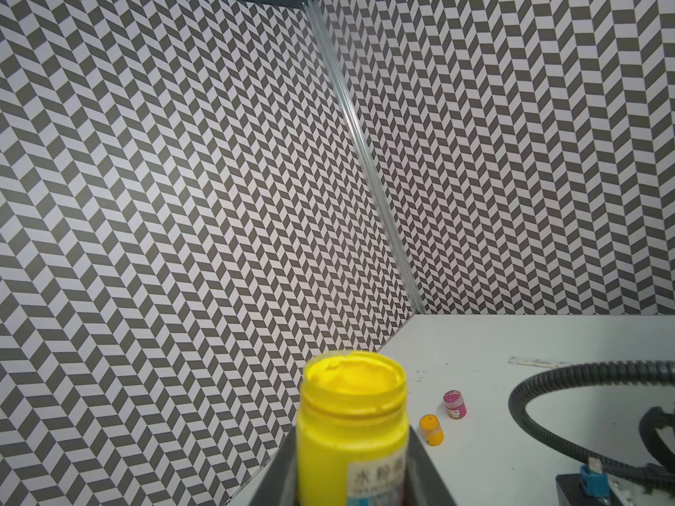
Query: If I'm looking through this camera, how far away is the surface at (2, 307) in cm? Leave out the unit.
Result: 40.2
Query: Need depth of the surface at (108, 117) from the camera. Use cm. Leave out the unit.
Result: 51.0
Query: Work out how far the surface at (379, 73) is from the camera's viewpoint. Use cm. Leave out the unit.
Result: 79.9
Query: Distance, the surface at (2, 307) to the surface at (379, 73) in cm? Leave out the unit.
Result: 89.0
Query: Of the two, the surface at (586, 67) and the surface at (514, 278), which one is farther back?
Result: surface at (514, 278)
Query: does the surface at (471, 331) sit closer to the lens than the surface at (198, 390) does
True or false?
Result: False
